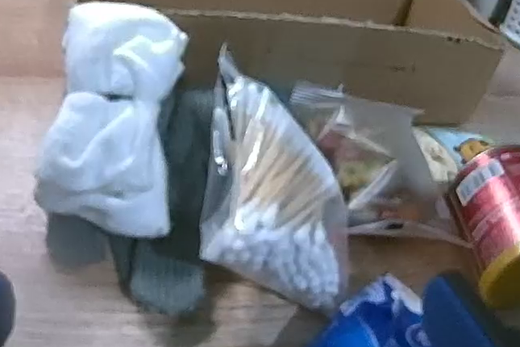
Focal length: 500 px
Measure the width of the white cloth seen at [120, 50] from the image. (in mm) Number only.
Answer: 48
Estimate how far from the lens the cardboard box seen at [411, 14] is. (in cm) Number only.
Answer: 37.0
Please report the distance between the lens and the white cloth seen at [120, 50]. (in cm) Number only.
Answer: 18.6
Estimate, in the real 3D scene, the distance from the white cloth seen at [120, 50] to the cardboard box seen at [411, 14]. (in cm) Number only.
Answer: 27.6
